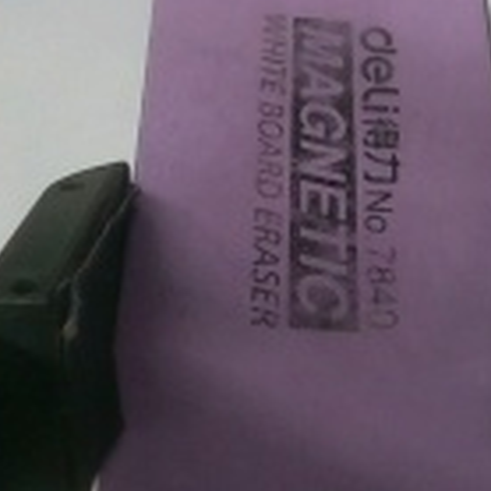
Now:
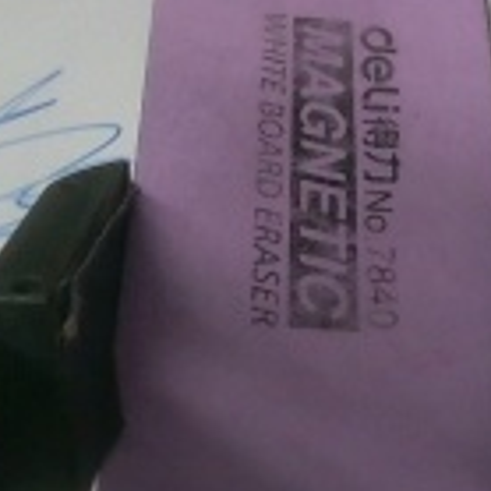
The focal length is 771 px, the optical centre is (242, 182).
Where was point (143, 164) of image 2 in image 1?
on the gripper
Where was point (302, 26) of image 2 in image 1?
moved
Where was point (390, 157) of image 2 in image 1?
moved
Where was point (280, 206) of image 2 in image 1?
moved
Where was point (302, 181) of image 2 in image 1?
moved
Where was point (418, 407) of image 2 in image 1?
moved
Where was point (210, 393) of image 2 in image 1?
moved
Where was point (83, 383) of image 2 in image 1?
on the gripper
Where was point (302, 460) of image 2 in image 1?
moved
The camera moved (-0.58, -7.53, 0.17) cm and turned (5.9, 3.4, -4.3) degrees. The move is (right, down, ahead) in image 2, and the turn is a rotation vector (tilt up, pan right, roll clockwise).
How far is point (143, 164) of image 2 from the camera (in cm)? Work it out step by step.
Match in image 1: it moves with the camera, so can't triangulate
Depth by eye ~ 8.9 cm
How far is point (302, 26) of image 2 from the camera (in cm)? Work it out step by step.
Match in image 1: it moved, so can't triangulate
Depth by eye ~ 9.3 cm
